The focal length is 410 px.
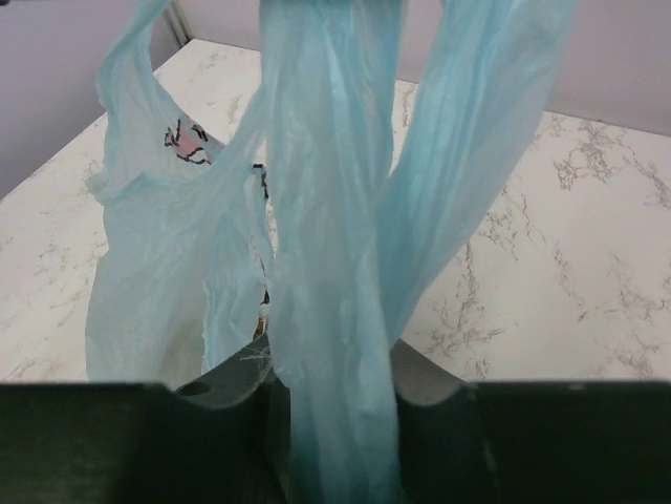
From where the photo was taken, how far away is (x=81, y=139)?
686 mm

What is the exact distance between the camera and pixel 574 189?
1.610 ft

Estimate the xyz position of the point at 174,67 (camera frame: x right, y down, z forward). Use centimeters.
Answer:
(-30.2, -35.2, 77.3)

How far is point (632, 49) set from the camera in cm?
48.3

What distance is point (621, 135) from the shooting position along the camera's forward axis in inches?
20.82

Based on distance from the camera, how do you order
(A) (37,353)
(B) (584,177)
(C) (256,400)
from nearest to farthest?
(C) (256,400), (A) (37,353), (B) (584,177)

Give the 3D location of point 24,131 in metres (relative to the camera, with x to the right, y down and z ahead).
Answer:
(-0.517, -0.202, 0.678)

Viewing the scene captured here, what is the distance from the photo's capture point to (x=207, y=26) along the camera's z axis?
0.801 meters

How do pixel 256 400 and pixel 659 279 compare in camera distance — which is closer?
pixel 256 400

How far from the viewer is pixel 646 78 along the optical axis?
50.0 cm

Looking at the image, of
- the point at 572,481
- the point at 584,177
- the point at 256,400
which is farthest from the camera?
the point at 584,177

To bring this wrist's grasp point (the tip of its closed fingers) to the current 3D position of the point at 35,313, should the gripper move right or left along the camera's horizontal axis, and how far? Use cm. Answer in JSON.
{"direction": "left", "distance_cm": 36.4}

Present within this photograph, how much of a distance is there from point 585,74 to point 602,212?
0.647 feet

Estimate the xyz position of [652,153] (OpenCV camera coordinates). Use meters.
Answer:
(0.398, -0.123, 0.505)

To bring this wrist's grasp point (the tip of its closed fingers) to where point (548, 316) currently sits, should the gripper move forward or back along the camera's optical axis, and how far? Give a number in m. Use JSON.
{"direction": "forward", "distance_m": 0.260}

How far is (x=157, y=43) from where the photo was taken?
0.826 metres

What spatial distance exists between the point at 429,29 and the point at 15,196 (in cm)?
67.4

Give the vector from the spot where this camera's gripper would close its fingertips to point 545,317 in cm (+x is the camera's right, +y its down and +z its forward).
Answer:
(21.5, 4.4, 25.9)

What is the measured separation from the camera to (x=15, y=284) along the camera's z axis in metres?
0.528

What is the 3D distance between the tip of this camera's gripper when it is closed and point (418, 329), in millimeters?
291

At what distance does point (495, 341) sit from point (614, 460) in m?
0.403

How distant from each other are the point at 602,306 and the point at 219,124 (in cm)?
57.6

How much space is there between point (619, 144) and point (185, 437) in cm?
63.1

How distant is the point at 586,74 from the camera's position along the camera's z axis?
20.79 inches

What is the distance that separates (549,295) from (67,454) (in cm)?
46.1

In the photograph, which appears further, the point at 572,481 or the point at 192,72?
the point at 192,72
